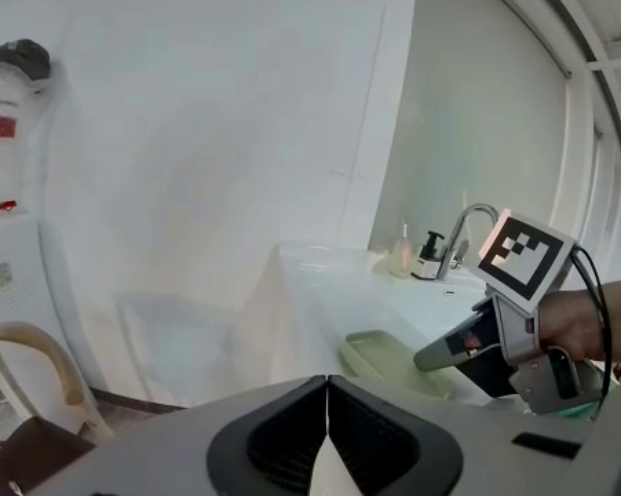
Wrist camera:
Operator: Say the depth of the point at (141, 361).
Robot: 0.560 m
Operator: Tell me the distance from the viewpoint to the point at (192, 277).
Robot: 0.525 m
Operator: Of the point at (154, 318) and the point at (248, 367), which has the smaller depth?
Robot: the point at (154, 318)
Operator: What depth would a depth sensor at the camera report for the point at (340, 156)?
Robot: 0.507 m
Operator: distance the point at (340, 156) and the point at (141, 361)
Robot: 0.922 m
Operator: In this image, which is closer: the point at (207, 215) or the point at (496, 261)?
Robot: the point at (496, 261)
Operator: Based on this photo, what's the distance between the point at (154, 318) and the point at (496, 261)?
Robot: 0.774 m
